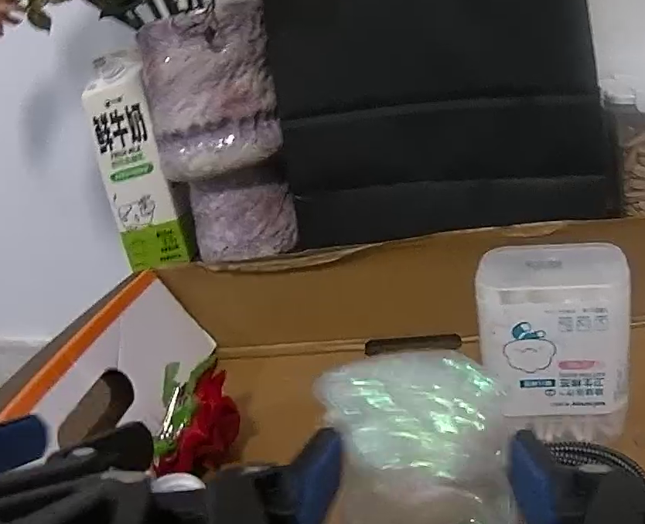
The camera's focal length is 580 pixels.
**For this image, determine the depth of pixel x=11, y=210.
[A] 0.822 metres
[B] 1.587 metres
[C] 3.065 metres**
A

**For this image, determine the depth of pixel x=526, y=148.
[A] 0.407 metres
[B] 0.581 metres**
A

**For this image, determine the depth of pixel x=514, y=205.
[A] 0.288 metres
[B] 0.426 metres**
B

